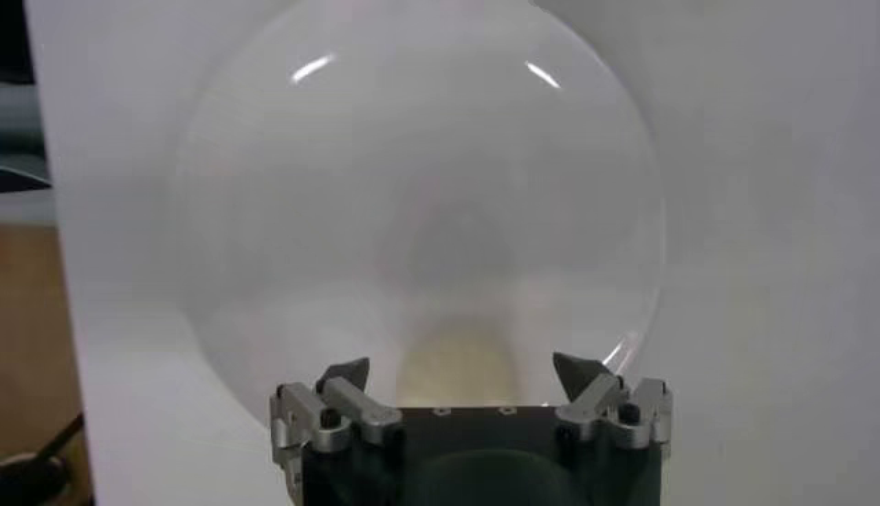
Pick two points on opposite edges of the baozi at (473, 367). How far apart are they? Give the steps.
True span ≈ 8.0 cm
Opposite edges: (400, 367), (516, 367)
Span in the image = 516 - 400 = 116 px
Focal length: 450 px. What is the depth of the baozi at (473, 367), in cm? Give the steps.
Distance from the camera = focal length · true span / span in the image = 450 · 8.0 / 116 = 31.0 cm
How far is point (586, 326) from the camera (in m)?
0.32
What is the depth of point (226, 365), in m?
0.29
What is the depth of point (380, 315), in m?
0.31
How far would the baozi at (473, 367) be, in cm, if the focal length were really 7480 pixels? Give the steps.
Distance from the camera = focal length · true span / span in the image = 7480 · 8.0 / 116 = 515.9 cm
